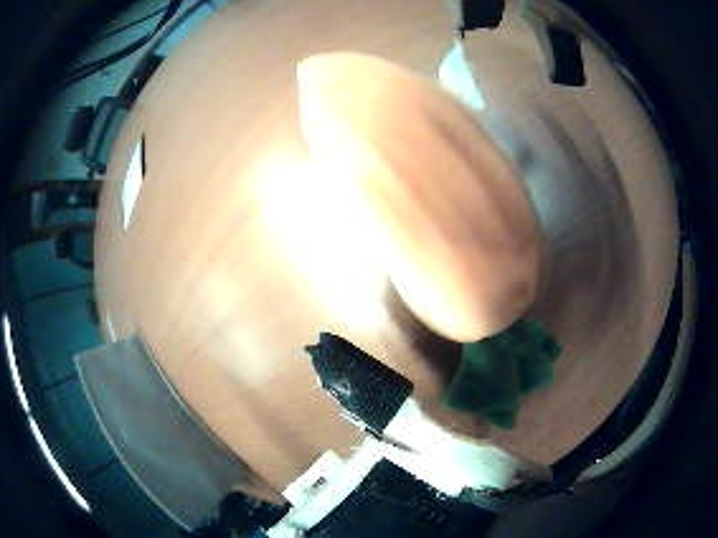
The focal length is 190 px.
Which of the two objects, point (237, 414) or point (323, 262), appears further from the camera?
point (237, 414)

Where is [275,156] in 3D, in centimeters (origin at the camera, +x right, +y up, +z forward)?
(-5.7, 7.9, 11.4)

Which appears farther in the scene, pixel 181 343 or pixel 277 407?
pixel 181 343

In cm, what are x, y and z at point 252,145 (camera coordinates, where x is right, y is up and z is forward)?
(-8.0, 9.5, 11.8)

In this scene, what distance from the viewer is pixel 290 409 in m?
0.133

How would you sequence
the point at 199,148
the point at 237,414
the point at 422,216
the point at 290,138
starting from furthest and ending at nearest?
1. the point at 237,414
2. the point at 199,148
3. the point at 290,138
4. the point at 422,216

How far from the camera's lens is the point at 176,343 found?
6.64 inches

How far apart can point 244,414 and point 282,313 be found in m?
0.147

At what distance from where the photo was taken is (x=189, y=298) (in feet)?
0.489

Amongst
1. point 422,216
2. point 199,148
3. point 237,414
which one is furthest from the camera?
point 237,414

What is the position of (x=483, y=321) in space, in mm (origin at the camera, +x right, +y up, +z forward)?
(42, -17, 56)

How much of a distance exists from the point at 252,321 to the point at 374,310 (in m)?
0.094

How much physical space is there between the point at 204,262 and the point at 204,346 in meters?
0.090

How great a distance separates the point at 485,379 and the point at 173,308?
291mm

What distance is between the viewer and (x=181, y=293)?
0.152 metres

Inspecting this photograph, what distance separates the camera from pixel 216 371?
0.151 m

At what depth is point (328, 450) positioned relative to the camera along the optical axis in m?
0.130

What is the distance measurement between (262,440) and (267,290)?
0.188m

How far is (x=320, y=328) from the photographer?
118 mm

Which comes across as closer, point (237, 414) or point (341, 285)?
point (341, 285)

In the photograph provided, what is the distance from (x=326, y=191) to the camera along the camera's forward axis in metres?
0.110

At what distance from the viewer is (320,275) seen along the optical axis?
0.377 ft
